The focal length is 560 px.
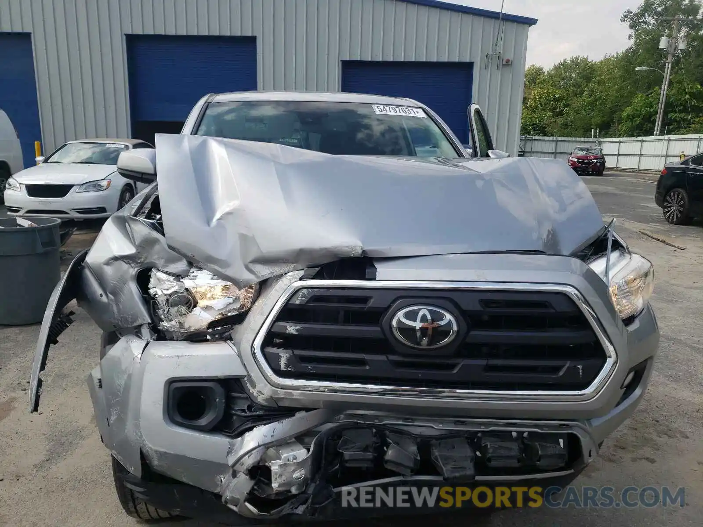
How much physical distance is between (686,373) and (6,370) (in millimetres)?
4763

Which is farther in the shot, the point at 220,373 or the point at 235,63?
the point at 235,63

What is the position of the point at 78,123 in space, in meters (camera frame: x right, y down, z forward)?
(-6.41, -3.29, 13.18)

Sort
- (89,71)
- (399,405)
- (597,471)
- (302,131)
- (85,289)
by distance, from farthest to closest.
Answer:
(89,71) → (302,131) → (597,471) → (85,289) → (399,405)

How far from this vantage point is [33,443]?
9.60ft

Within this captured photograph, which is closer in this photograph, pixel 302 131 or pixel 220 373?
pixel 220 373

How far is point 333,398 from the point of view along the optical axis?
168 cm

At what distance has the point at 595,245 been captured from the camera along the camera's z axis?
7.21 ft

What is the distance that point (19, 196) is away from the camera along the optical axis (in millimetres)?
8102

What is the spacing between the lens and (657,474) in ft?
9.16

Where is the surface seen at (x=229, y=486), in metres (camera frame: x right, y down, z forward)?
(-0.37, 0.68, 1.70)

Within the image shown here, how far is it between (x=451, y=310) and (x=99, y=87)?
532 inches

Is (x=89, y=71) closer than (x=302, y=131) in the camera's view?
No

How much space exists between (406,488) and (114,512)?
1431 millimetres

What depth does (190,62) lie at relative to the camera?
42.7 feet

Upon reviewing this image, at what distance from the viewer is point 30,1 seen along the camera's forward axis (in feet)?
41.7

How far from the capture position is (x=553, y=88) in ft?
217

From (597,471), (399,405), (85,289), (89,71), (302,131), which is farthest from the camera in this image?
(89,71)

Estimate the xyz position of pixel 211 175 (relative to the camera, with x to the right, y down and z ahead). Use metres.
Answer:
(-0.51, -0.32, 2.06)

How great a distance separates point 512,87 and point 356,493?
12.5m

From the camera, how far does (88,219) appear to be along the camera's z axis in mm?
8422

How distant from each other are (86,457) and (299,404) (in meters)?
1.71

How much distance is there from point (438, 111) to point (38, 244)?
1021 centimetres
